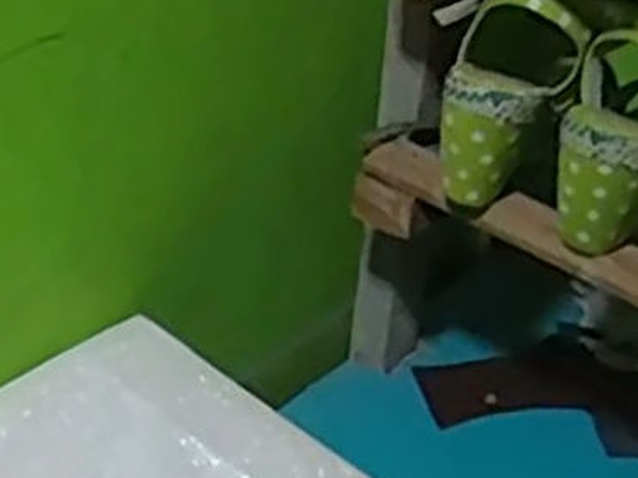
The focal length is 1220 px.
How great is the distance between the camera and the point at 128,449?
0.75 metres

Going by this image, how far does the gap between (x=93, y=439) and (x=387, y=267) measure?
0.32 meters

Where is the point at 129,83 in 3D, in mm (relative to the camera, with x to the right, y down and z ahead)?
(-119, -98, 763)

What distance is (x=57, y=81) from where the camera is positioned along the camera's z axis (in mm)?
705

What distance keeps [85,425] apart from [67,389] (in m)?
0.03

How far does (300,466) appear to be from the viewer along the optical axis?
73.2cm

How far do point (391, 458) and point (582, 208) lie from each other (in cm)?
27.5

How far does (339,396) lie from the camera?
0.96 meters

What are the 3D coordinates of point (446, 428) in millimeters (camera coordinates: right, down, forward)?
(98, 148, 980)

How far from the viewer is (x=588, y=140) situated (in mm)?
717

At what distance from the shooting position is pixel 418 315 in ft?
3.36

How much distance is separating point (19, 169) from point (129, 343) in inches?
6.08

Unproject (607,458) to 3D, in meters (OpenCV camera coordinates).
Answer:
(0.220, 0.167, 0.971)

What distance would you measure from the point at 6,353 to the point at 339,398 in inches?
11.23

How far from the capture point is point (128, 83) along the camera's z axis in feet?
2.50

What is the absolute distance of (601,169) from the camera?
2.364 feet

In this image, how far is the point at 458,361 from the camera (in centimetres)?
103.0
